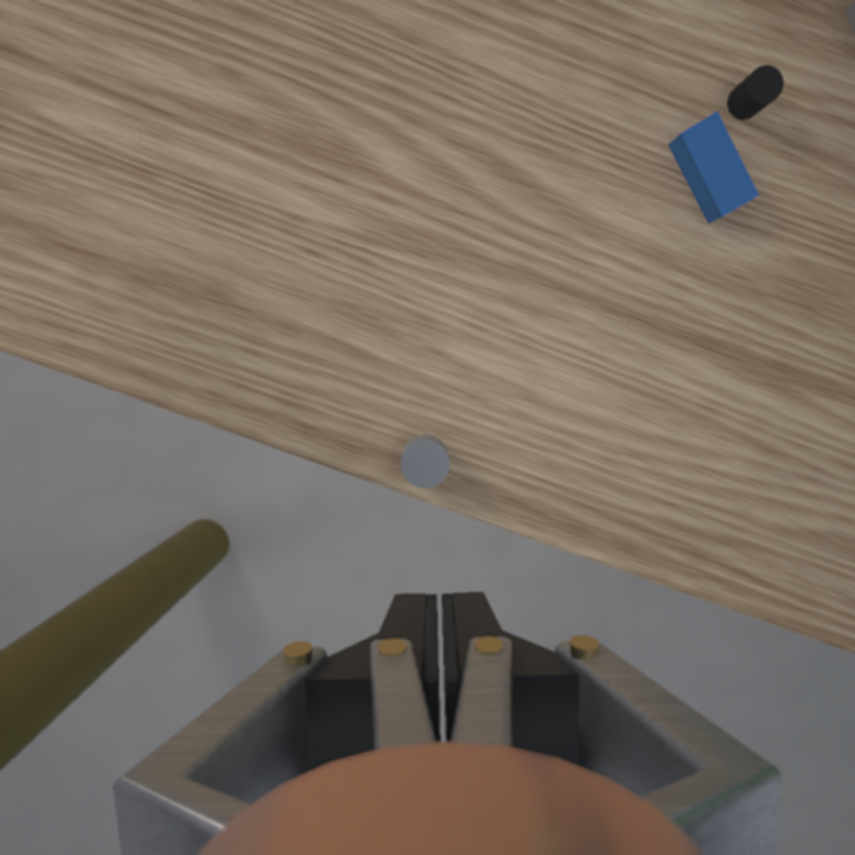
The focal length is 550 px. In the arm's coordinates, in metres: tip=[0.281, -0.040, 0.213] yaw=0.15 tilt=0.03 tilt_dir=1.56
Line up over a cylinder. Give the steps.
Cylinder: at (425, 461)
Spot straight below the gripper: (434, 483)
Gap right in the image ≈ -0.004 m
Gap up in the image ≈ 0.011 m
Image right, in the arm's axes = (cos(yaw), sin(yaw)) = (cos(0.15), sin(0.15)) = (0.989, 0.149)
Image up, in the arm's axes = (-sin(yaw), cos(yaw)) = (-0.149, 0.989)
Move = gap right × image right + gap up × image up = -0.004 × (0.989, 0.149) + 0.011 × (-0.149, 0.989) = (-0.006, 0.010) m
New position = tip + move = (0.281, -0.040) + (-0.006, 0.010) = (0.275, -0.030) m
Distance to move = √((-0.006)² + 0.010²) = 0.012 m
Lined up already (within 0.02 m)? 0.012 < 0.02, so yes
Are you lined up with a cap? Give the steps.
Cap: at (754, 92)
Spot straight below the gripper: (434, 483)
Gap right in the image ≈ 0.146 m
Gap up in the image ≈ 0.171 m
Image right, in the arm's axes = (cos(yaw), sin(yaw)) = (cos(0.15), sin(0.15)) = (0.989, 0.149)
Image up, in the arm's axes = (-sin(yaw), cos(yaw)) = (-0.149, 0.989)
Move = gap right × image right + gap up × image up = 0.146 × (0.989, 0.149) + 0.171 × (-0.149, 0.989) = (0.119, 0.191) m
New position = tip + move = (0.281, -0.040) + (0.119, 0.191) = (0.400, 0.151) m
Distance to move = √(0.119² + 0.191²) = 0.225 m
Lined up (within 0.02 m)? 0.225 ≥ 0.02, so no
